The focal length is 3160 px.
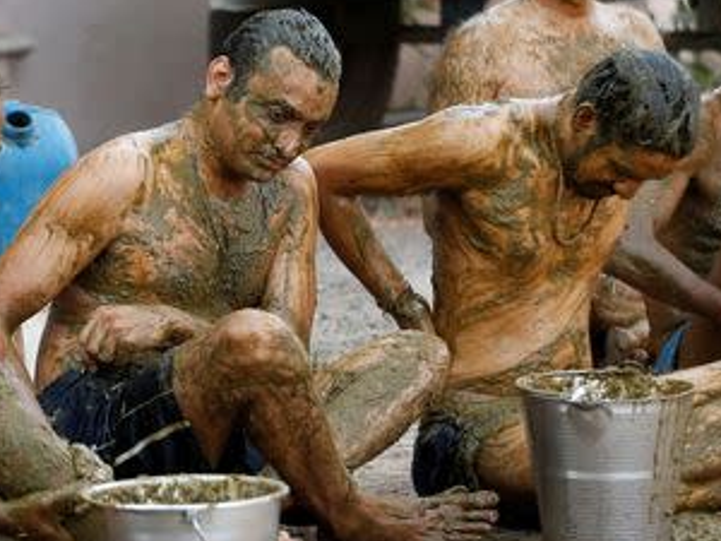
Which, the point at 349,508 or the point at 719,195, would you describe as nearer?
the point at 349,508

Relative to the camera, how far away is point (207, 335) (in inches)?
279

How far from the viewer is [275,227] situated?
298 inches

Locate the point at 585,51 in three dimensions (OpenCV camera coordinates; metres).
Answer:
(0.64, -0.62, 9.08)

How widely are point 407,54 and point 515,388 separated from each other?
7533 mm

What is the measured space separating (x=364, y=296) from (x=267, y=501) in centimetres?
527

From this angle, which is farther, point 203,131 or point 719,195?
point 719,195

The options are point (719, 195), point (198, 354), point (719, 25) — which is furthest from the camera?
point (719, 25)

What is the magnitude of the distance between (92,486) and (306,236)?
4.38ft

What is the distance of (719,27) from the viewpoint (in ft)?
44.9

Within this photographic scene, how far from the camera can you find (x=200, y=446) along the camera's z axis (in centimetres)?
724

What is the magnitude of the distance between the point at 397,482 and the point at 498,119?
1.27 meters

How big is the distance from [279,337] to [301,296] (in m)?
0.61

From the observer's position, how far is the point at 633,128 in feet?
24.5

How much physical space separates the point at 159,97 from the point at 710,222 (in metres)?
6.15

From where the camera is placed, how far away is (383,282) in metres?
7.90

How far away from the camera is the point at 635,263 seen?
851 cm

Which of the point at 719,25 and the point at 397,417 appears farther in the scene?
the point at 719,25

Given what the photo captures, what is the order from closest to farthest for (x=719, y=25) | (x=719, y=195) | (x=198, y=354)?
(x=198, y=354)
(x=719, y=195)
(x=719, y=25)

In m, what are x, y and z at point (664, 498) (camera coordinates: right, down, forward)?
(0.69, 0.52, 7.23)

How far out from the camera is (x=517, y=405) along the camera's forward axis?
7913 mm

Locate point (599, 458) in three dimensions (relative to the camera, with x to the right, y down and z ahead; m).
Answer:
(0.53, 0.42, 7.11)

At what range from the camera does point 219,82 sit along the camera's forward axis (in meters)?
7.35
